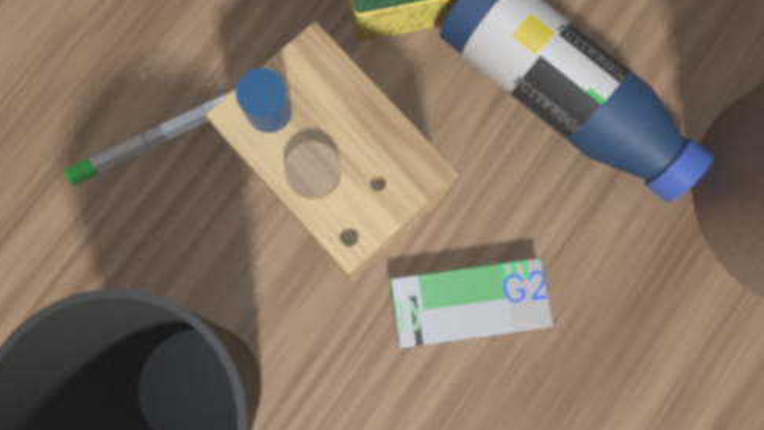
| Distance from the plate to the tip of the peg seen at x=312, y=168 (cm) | 0.7 |
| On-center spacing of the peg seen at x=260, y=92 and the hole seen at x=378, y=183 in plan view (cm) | 5.3 |
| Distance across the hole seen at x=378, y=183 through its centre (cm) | 0.7 |
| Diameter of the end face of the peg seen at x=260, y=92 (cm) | 1.9 |
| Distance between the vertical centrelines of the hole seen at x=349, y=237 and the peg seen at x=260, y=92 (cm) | 6.1 |
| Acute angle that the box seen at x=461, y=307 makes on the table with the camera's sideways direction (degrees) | 8 |
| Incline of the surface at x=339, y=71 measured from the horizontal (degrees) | 0 |
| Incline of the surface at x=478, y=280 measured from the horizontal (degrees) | 0 |
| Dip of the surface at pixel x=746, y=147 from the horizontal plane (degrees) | 89 |
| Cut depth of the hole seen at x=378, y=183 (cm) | 0.8 |
